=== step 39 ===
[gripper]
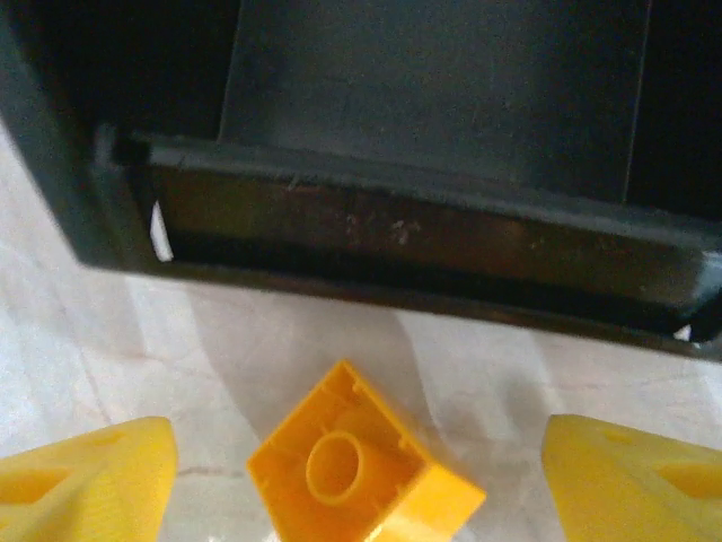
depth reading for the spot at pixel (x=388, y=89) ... 10.4 cm
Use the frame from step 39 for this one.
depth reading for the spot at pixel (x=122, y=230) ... 6.5 cm
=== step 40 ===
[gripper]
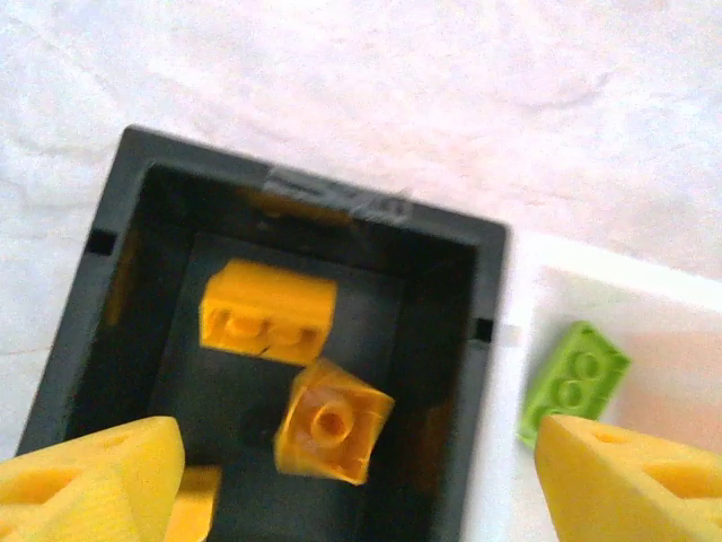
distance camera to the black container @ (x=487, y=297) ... 13.5 cm
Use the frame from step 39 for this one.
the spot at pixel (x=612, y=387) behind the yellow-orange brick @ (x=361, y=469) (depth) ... 2.5 cm
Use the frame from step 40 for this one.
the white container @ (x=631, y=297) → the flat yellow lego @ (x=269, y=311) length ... 13.4 cm
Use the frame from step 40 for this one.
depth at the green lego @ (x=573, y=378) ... 20.9 cm
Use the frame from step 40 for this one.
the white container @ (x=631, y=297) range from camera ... 16.1 cm
